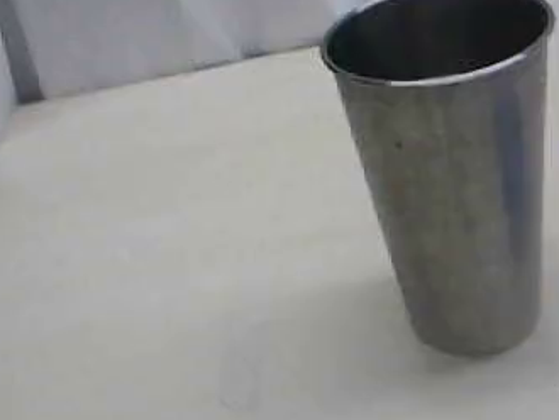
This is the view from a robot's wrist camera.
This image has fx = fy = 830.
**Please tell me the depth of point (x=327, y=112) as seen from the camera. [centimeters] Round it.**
58 cm

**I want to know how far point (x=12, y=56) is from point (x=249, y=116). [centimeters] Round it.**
21 cm

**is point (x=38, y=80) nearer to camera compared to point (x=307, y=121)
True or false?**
false

